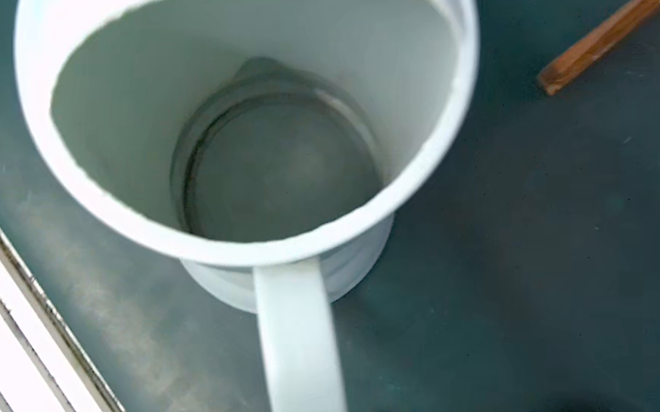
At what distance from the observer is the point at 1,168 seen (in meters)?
0.331

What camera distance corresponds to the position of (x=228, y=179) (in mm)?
341

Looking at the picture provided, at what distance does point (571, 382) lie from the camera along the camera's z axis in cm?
32.8

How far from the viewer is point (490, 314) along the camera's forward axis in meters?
0.334

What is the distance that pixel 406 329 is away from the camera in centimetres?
32.9

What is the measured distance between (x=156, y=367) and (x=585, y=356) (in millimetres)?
281

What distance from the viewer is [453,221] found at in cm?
34.4

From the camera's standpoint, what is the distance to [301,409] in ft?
0.426

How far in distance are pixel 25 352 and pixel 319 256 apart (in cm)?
25.9

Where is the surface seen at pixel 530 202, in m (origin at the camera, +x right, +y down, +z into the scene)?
(0.136, -0.001, 0.349)

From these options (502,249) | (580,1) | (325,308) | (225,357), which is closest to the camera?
(325,308)

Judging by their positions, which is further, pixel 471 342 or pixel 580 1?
pixel 580 1

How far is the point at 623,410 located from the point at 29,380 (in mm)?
382

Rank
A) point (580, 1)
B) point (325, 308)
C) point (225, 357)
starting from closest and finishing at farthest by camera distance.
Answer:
point (325, 308) → point (225, 357) → point (580, 1)

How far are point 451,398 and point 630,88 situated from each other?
0.774ft

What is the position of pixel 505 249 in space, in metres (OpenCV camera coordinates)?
(0.118, 0.028, 0.342)

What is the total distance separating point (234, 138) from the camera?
1.137 ft

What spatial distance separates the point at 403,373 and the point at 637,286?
168 millimetres

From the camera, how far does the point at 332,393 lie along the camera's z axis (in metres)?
0.131

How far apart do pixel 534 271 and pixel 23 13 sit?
30.9 centimetres

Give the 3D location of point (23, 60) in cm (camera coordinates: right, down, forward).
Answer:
(-8.1, -3.5, 13.8)

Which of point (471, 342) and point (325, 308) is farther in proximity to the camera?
point (471, 342)
